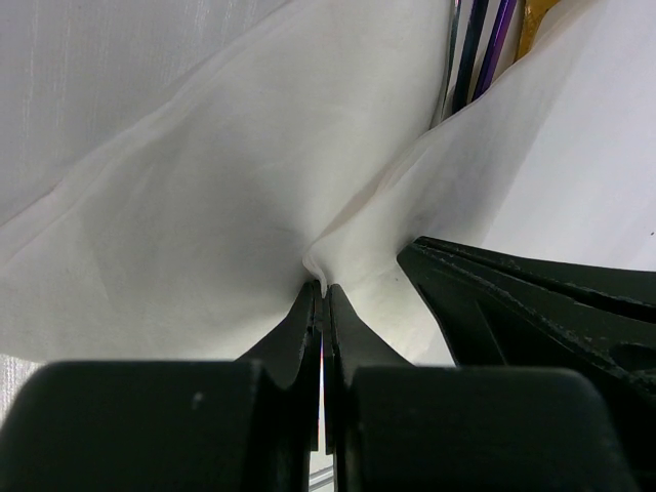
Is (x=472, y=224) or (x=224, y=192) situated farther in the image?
(x=472, y=224)

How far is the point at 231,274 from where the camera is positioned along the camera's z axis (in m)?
0.119

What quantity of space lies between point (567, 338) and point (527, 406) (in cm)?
7.6

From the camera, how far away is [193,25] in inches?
3.07

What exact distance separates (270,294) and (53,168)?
72 mm

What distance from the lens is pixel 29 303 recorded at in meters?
0.092

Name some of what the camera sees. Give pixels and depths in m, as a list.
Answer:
- napkin (205, 205): 0.102 m

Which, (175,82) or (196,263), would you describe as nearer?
(175,82)

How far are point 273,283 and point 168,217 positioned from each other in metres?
0.043

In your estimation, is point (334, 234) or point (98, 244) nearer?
point (98, 244)

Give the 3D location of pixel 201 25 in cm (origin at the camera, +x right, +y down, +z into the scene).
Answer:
(-2.5, -4.4, 7.9)

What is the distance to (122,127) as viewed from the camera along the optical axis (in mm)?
81

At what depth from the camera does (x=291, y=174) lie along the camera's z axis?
111mm

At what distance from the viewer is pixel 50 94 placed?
0.239 feet

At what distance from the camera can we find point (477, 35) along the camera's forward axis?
4.57 inches

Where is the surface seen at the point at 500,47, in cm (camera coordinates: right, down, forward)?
(5.3, -6.2, 12.3)

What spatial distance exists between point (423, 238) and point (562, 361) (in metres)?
0.065

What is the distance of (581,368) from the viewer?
92 mm
